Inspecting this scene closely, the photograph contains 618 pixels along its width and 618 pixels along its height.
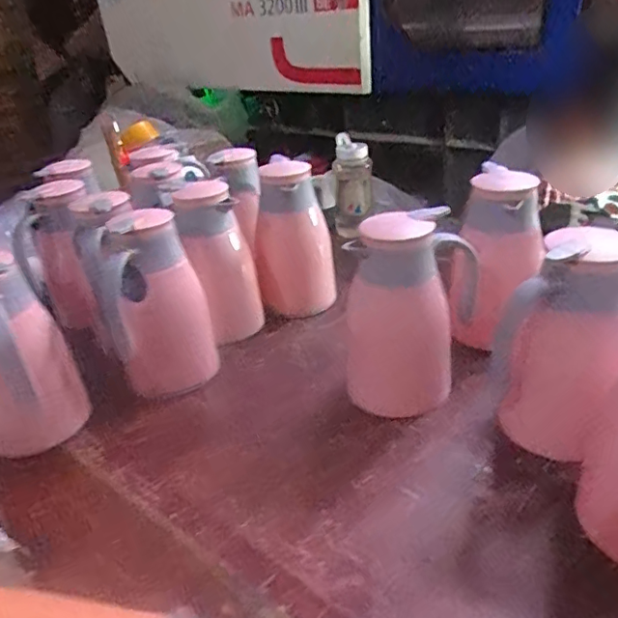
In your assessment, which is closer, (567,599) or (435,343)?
(567,599)

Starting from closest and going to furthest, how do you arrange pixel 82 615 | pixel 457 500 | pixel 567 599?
pixel 82 615 < pixel 567 599 < pixel 457 500

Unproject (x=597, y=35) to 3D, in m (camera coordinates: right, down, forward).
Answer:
(0.708, -0.673, 1.321)

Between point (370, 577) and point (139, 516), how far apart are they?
0.884ft

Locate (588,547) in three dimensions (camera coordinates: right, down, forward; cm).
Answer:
(27.2, 23.2, 52.4)

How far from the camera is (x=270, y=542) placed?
0.553m

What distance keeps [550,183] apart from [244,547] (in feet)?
4.530

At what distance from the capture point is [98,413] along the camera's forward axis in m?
0.769

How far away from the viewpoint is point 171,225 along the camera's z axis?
0.731 metres

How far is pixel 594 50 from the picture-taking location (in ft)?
4.393

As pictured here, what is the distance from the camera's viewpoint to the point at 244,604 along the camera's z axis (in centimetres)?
49.8

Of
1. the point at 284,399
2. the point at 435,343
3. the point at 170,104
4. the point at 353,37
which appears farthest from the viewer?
the point at 170,104

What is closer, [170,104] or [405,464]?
[405,464]

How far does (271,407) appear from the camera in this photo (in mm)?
754

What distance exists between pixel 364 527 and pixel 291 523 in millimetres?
77

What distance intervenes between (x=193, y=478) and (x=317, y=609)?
0.729 ft

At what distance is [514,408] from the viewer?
64.7cm

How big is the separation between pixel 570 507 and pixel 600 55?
4.050 feet

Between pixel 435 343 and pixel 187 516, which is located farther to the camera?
pixel 435 343

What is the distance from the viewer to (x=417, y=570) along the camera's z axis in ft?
1.694

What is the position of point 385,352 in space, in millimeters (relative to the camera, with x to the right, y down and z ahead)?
(100, 57, 697)

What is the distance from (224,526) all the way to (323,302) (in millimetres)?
477

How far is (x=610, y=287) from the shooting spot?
1.779 ft
